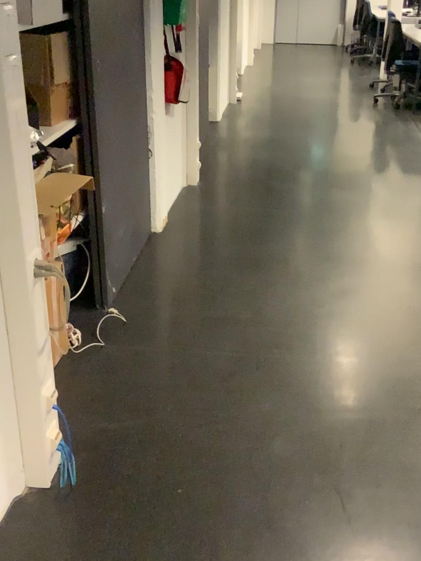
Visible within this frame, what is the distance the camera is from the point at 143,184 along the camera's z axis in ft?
11.3

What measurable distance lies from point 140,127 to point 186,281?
0.78 m

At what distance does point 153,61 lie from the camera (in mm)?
3642

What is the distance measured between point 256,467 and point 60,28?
1.61 m

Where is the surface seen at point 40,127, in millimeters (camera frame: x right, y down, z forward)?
(-625, -561, 2642)

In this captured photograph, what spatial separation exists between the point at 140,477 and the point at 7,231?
87 centimetres

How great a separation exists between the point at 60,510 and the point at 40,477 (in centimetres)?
13

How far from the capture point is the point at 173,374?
8.98ft

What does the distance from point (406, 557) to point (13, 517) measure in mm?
1094

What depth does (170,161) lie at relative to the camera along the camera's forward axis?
4.36 meters

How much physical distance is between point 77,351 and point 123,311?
443 millimetres

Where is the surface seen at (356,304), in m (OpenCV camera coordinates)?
(0.69, 0.11, 3.31)

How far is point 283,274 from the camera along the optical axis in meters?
3.63

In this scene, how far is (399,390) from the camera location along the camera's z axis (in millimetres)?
2631

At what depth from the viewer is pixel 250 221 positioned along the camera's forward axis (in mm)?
4377

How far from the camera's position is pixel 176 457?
2278mm

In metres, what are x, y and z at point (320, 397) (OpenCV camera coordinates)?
(0.40, 0.43, 2.59)

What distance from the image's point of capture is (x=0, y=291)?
186cm
